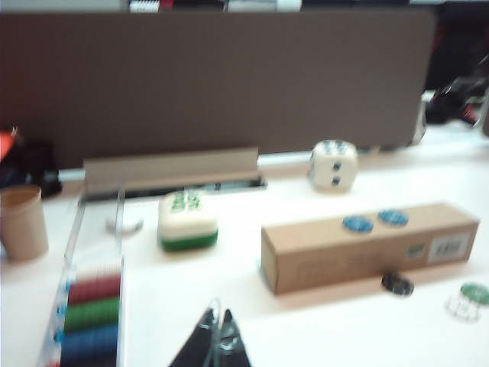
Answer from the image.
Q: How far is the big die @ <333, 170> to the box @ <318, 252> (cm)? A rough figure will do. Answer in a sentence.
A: The direct distance between the big die @ <333, 170> and the box @ <318, 252> works out to 29 centimeters.
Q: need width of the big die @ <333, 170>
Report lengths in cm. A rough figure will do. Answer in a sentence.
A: The width of the big die @ <333, 170> is 9 centimeters.
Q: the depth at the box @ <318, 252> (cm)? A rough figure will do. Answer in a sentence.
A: Seen from the camera, the box @ <318, 252> lies at a depth of 42 centimeters.
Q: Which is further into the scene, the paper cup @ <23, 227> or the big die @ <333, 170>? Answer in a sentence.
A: Of the paper cup @ <23, 227> and the big die @ <333, 170>, the more remote from the camera is the big die.
